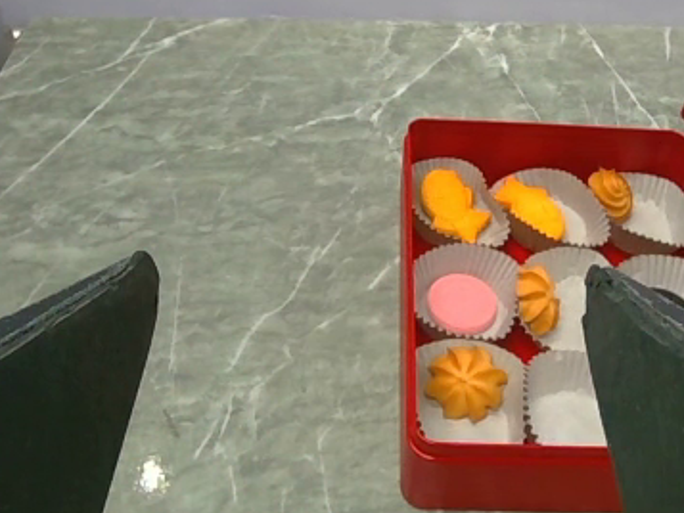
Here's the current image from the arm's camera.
**Would the red box at pixel column 462, row 477 sit on the left once the photo is rotated through 180 degrees?**
Yes.

**Annotating this image, I draw a line starting at the gripper and ending at the pink cookie. Does it head left or right?**
Right.

